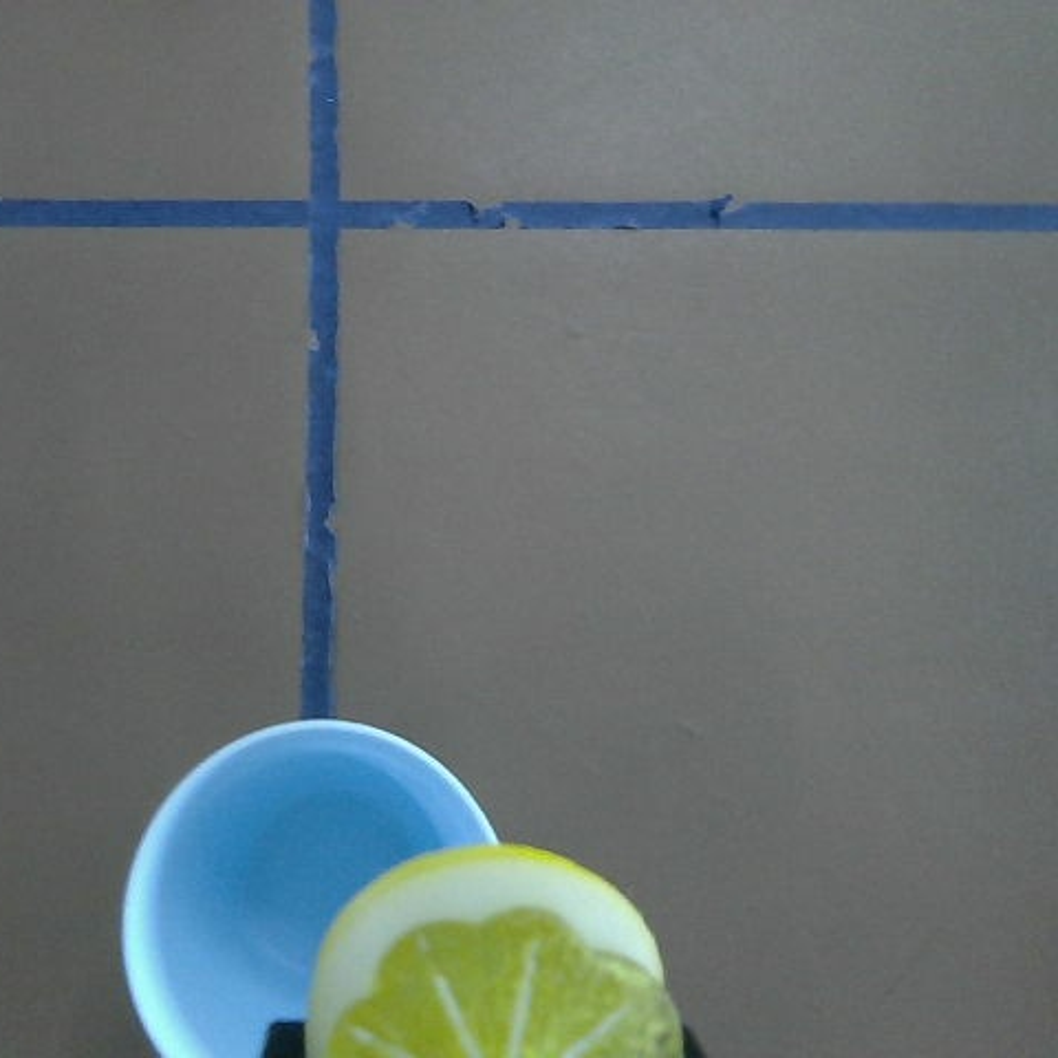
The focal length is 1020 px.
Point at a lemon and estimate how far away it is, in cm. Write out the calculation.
Location: (486, 948)
Edge pixels: (320, 951), (657, 951)
Apparent size = 657 - 320 = 337 px
Physical size ~ 4.0 cm
Depth = focal length * physical size / apparent size = 1020 * 4.0 / 337 = 12.1 cm
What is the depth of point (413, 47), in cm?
34.5
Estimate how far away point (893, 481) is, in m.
0.312
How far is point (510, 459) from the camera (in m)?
0.312
